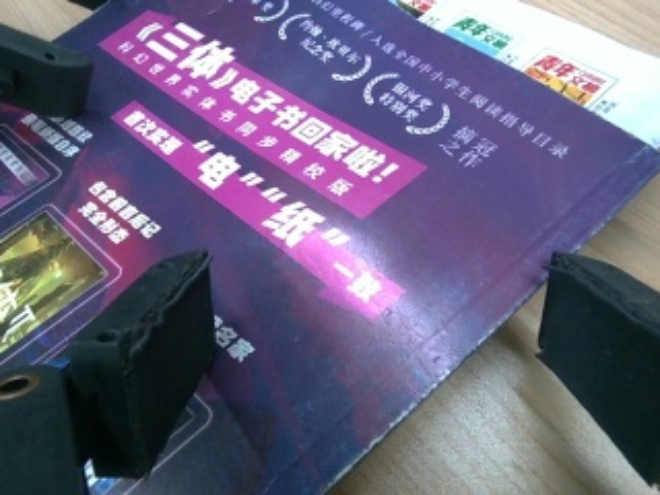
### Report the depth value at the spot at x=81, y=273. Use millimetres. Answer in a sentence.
The spot at x=81, y=273 has a depth from the camera of 119 millimetres.

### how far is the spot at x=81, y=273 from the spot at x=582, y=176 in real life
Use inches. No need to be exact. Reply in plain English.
Straight-line distance, the spot at x=582, y=176 to the spot at x=81, y=273: 5 inches.

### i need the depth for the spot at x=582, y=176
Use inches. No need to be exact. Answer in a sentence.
The distance from the camera to the spot at x=582, y=176 is 4 inches.

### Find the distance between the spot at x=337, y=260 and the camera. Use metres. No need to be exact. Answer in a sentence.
The z-distance from the camera to the spot at x=337, y=260 is 0.11 metres.

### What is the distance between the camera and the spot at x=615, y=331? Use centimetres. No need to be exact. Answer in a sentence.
The spot at x=615, y=331 appears at a camera distance of 7 centimetres.

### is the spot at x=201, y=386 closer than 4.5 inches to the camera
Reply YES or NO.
YES.

